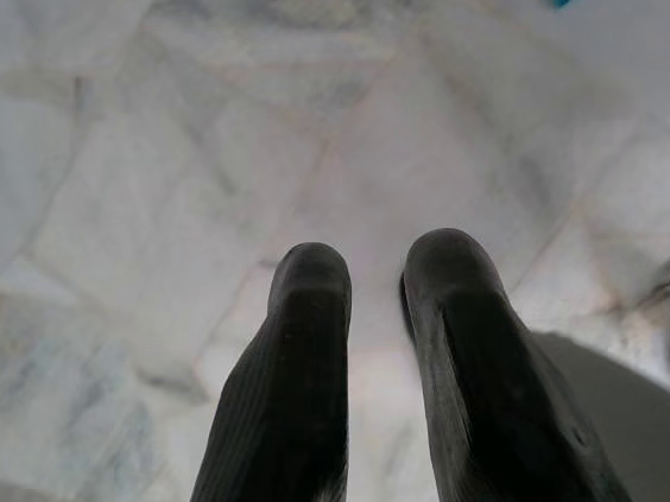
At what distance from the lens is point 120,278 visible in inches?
27.58

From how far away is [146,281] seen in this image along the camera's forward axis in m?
0.69

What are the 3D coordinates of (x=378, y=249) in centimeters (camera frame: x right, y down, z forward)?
(5.7, -0.1, 63.2)

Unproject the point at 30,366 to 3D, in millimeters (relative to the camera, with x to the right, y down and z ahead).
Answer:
(-468, 177, 746)

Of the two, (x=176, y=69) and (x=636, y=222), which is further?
(x=176, y=69)

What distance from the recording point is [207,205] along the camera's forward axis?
66.5 centimetres

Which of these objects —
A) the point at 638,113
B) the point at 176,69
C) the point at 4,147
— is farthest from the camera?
the point at 4,147

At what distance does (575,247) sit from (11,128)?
81.7cm

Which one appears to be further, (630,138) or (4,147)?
(4,147)

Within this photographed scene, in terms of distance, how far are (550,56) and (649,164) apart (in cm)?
17.8

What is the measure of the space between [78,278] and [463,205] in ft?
1.84

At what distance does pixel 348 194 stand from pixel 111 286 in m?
0.37

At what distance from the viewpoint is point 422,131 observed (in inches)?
23.77

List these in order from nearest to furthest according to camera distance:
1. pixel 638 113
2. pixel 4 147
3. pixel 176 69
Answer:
1. pixel 638 113
2. pixel 176 69
3. pixel 4 147

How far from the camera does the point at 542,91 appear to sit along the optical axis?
22.62 inches

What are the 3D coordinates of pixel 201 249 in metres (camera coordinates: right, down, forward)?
(-0.186, -0.002, 0.674)

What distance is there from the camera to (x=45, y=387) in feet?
2.44

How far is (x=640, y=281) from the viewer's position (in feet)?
1.92

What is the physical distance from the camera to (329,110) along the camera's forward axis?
62.0 centimetres

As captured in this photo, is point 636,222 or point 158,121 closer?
point 636,222

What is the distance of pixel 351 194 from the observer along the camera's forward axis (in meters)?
0.63

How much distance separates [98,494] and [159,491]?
0.348ft

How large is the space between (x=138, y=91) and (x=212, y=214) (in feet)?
0.65
